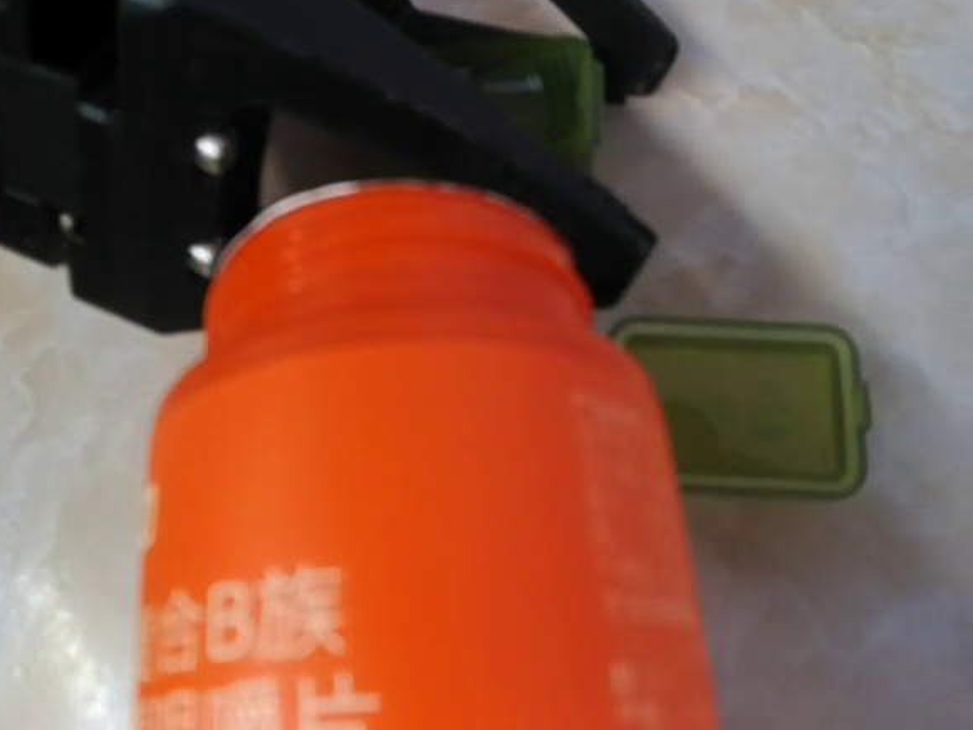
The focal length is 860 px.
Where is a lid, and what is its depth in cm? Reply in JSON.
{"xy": [765, 401], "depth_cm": 12.8}
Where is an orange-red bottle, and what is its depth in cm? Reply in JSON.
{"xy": [415, 512], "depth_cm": 5.7}
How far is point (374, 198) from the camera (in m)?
0.077
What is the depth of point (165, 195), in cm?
11.4
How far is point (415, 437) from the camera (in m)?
0.059
